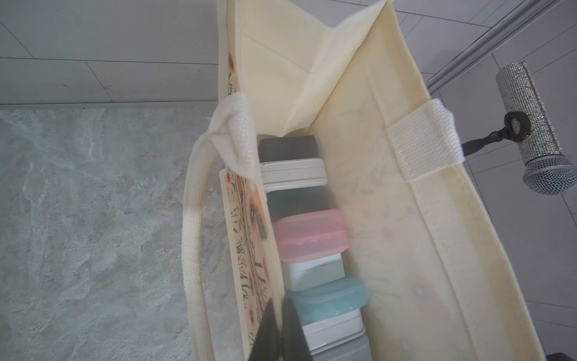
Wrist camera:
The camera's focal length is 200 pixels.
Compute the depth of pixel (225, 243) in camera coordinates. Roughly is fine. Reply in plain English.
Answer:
The depth of pixel (225, 243) is 36 cm.
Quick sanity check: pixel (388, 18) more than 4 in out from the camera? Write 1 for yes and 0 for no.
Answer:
1
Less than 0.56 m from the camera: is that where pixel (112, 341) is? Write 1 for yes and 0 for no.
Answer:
1
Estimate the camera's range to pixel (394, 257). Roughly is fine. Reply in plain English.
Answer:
In this image, the depth of pixel (394, 257) is roughly 16 cm.
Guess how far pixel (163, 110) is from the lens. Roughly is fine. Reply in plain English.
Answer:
Pixel (163, 110) lies at roughly 39 cm from the camera.
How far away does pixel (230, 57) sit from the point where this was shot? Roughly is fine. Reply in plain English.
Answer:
The estimated depth of pixel (230, 57) from the camera is 11 cm.
